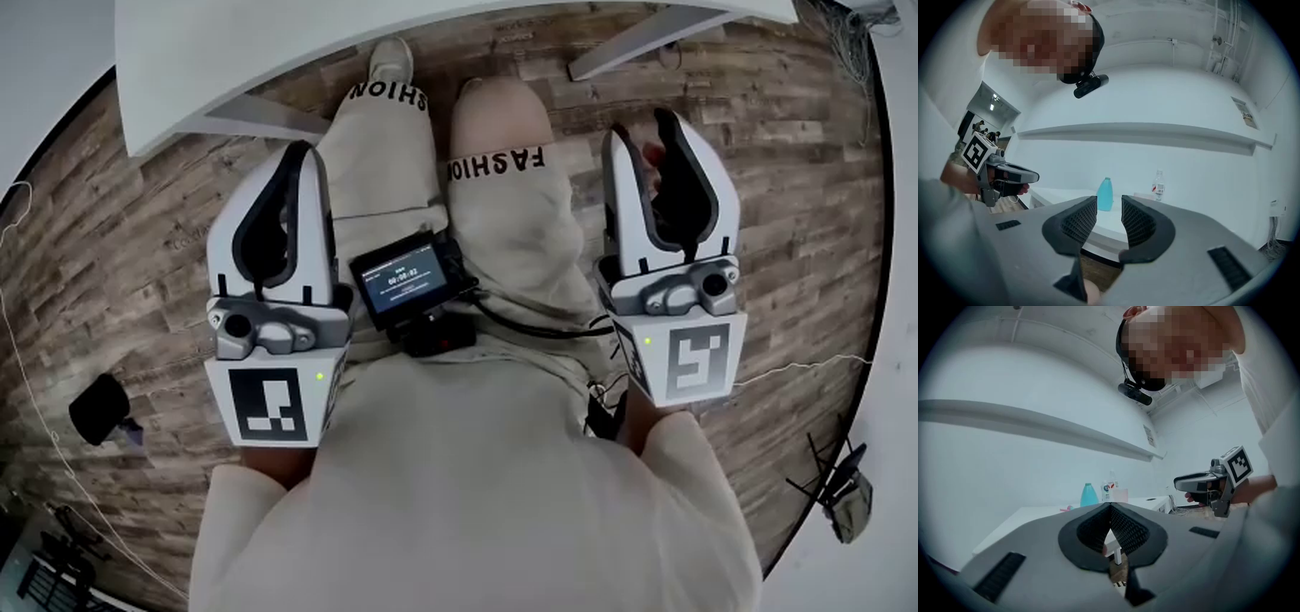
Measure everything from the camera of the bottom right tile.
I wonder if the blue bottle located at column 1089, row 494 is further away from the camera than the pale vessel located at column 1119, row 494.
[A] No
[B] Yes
A
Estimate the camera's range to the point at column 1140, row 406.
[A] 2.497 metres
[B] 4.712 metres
A
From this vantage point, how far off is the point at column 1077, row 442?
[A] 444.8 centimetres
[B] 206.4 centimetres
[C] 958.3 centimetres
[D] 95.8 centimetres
D
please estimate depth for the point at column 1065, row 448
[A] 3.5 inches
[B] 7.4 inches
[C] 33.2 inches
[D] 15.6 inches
C
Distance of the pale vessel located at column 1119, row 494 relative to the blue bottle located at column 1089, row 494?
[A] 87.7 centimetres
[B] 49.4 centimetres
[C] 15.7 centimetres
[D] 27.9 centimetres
C
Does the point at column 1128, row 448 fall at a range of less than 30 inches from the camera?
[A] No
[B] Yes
A
